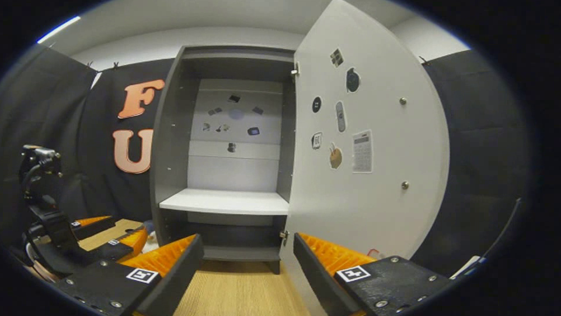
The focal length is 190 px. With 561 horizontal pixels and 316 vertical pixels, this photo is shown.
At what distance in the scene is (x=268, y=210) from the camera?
488 millimetres

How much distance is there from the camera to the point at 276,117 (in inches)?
32.27

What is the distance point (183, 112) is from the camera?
0.582 m

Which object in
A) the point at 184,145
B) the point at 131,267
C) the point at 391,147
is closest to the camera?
the point at 131,267

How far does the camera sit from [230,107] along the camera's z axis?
778 millimetres

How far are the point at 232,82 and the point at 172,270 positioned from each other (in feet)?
2.874

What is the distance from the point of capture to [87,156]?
2.279 feet

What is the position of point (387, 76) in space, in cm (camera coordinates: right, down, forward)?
(12.4, -10.0, 16.2)

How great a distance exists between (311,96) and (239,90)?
0.506 meters

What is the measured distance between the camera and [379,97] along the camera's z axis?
182 mm

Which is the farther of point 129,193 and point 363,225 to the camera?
point 129,193

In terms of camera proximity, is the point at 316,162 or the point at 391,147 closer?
the point at 391,147

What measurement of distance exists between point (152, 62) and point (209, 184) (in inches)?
38.00

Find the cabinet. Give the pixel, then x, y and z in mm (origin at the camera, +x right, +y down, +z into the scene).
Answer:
(222, 202), at (-175, 155, 533)

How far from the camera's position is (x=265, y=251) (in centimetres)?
60.8

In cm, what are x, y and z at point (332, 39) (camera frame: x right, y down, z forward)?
(11.2, -25.2, 27.5)

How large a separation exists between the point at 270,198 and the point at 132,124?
0.904 m

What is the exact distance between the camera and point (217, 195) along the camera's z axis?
62.2 centimetres
